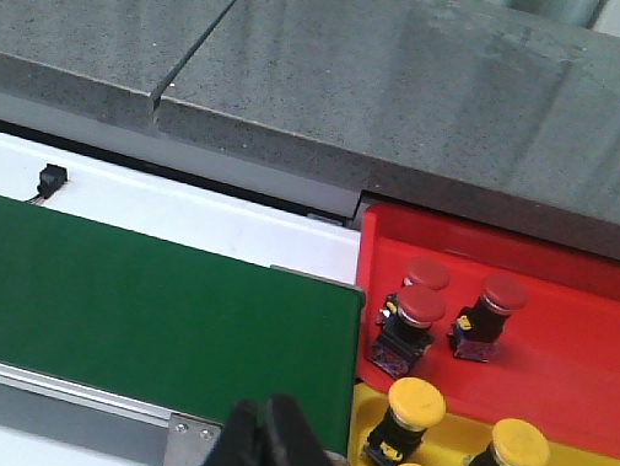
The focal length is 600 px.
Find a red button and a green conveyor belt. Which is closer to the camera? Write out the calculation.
Red button: pixel (426, 271), depth ≈ 49.3 cm
Green conveyor belt: pixel (183, 328), depth ≈ 41.4 cm
Compare the depths: 41.4 < 49.3
Closer to the camera: green conveyor belt
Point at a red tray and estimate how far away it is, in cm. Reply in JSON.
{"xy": [573, 369], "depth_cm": 55.0}
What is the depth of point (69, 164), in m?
0.645
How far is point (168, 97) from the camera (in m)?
0.590
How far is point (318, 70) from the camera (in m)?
0.704
